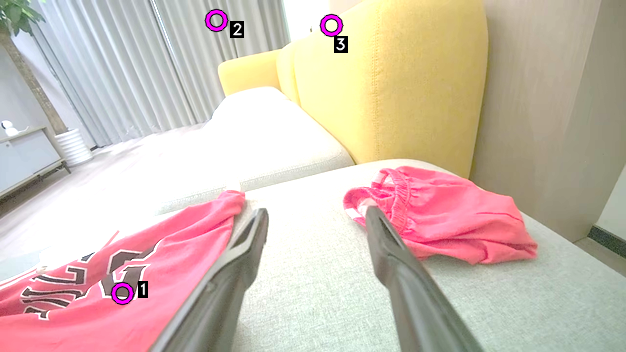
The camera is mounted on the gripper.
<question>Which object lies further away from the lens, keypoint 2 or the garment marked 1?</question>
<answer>Keypoint 2</answer>
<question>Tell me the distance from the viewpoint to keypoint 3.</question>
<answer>~0.71 meters</answer>
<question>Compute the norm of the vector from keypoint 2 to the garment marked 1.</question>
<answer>~3.70 meters</answer>
